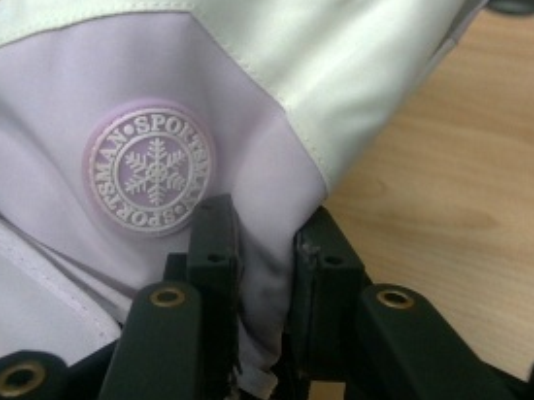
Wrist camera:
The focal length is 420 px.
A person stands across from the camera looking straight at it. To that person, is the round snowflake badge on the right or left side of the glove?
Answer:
Right.
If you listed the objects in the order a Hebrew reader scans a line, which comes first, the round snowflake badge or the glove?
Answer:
The glove.
